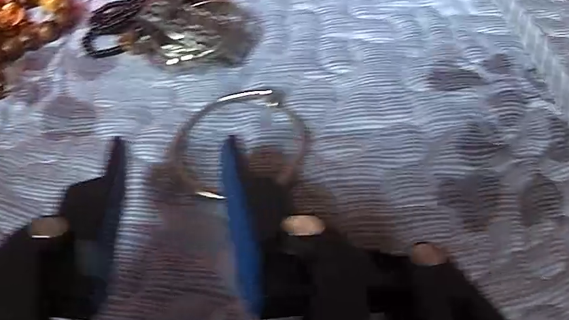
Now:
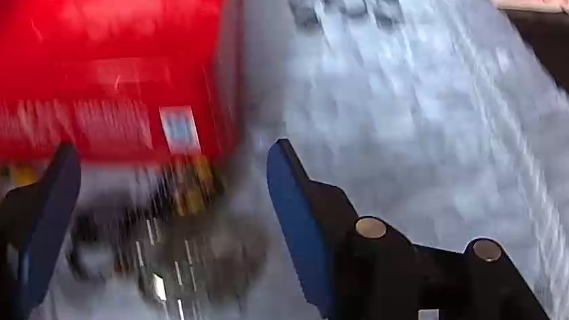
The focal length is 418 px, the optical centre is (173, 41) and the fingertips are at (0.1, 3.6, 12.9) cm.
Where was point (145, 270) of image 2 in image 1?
[155, 44]
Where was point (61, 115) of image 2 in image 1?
out of view
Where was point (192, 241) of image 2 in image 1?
[198, 10]
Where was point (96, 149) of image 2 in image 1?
out of view
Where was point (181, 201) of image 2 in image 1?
out of view
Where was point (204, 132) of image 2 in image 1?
out of view
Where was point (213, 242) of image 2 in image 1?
[217, 14]
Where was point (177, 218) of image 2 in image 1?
out of view
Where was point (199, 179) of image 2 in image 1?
out of view
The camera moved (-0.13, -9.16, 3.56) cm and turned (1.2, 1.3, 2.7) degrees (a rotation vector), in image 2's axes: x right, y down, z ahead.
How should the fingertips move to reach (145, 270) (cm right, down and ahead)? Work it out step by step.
Match in image 1: (155, 44)
Lens distortion: too large to triangulate
Estimated depth ~ 15.9 cm
Right of the camera ~ -1.2 cm
Down from the camera ~ 9.8 cm
Offset = (right, down, depth) - fingertips = (-1.2, 9.8, 15.9) - (0.1, 3.6, 12.9) = (-1.3, 6.2, 3.0) cm
Is that point where the fingertips would close? no
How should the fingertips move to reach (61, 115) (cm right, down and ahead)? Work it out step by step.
Match in image 1: out of view, so can't triangulate
Estimated depth ~ 19.1 cm
Right of the camera ~ -5.3 cm
Down from the camera ~ 3.5 cm
Offset = (right, down, depth) - fingertips = (-5.3, 3.5, 19.1) - (0.1, 3.6, 12.9) = (-5.4, -0.1, 6.2) cm
Is that point where the fingertips would close? no
